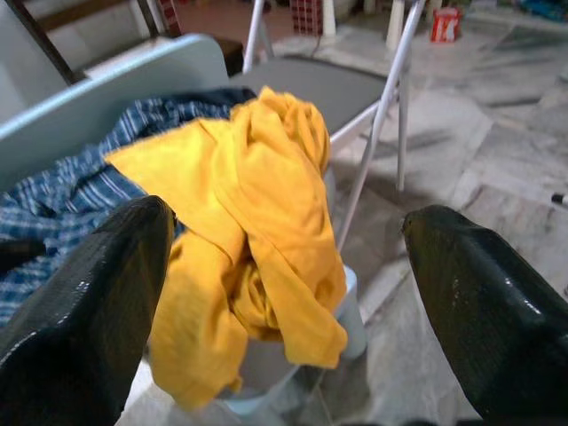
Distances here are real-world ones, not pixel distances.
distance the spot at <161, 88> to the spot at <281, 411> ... 686 mm
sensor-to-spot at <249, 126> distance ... 373 mm
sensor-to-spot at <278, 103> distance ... 379 mm
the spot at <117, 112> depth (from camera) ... 506 mm
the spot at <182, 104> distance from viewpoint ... 481 mm
